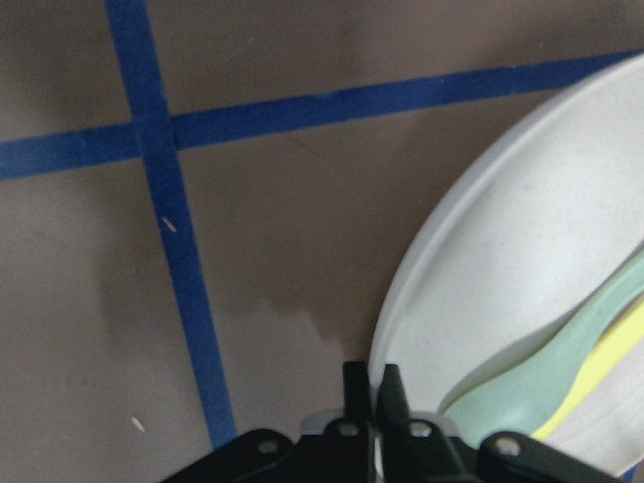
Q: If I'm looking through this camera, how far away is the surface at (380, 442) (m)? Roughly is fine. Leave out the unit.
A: 0.13
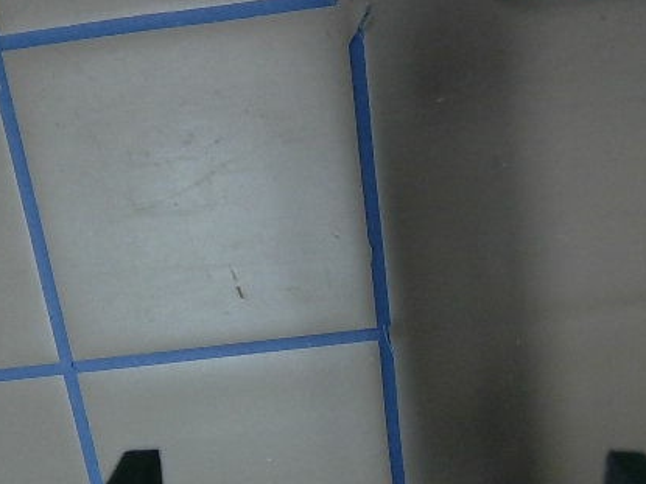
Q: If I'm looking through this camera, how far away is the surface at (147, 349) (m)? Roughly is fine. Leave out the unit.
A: 0.54
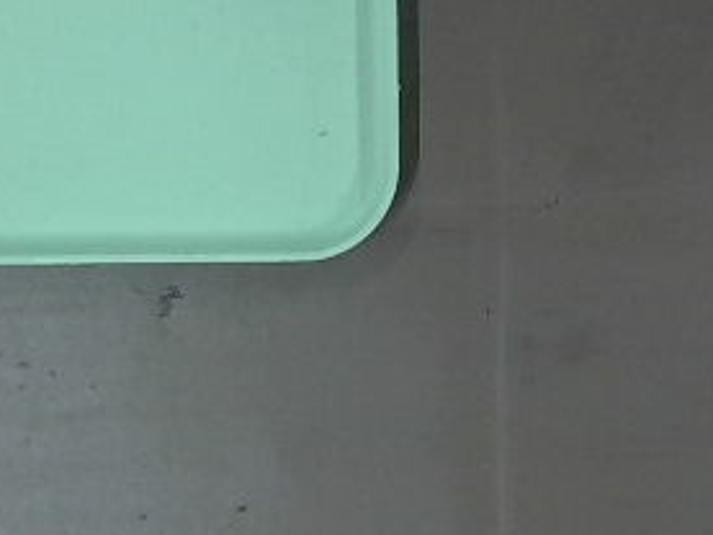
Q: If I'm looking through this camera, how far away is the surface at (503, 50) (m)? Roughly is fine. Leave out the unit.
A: 0.43
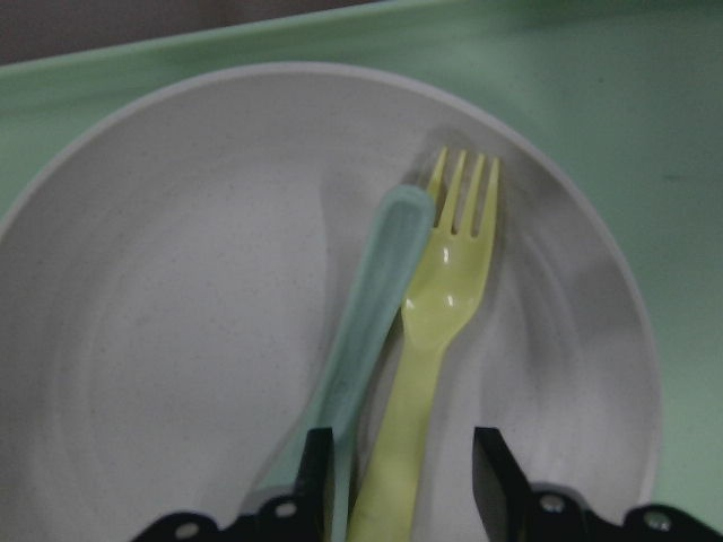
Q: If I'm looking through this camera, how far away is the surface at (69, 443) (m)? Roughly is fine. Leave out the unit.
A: 0.17
